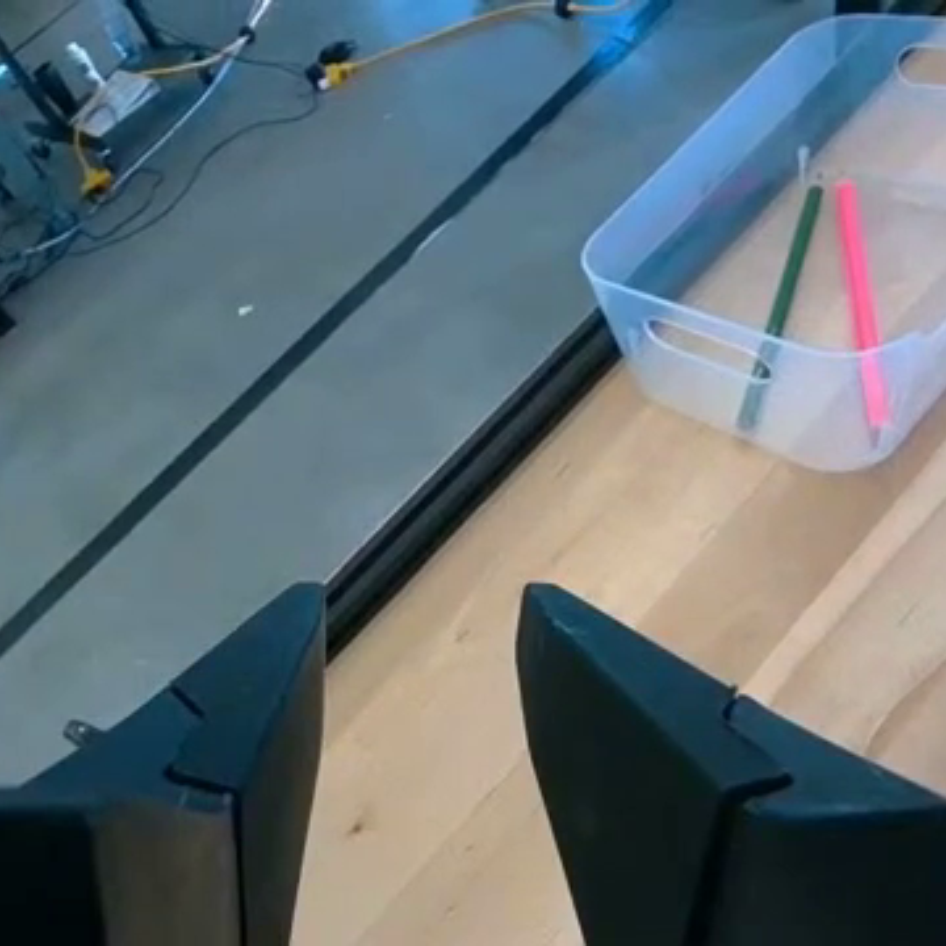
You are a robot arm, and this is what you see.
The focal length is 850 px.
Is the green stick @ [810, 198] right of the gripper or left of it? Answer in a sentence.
The side of the gripper that the green stick @ [810, 198] is on is the right.

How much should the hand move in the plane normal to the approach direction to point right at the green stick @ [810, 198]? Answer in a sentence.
The alignment correction needed for the green stick @ [810, 198] in the gripper frame is 23.5cm to the right and 4.4cm up.

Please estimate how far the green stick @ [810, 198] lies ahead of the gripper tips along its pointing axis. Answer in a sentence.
The forward offset of the green stick @ [810, 198] from the gripper's fingertips along the gripper's axis is 37.9cm.

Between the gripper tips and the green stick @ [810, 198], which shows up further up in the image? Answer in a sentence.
In the image, the green stick @ [810, 198] appears further up.

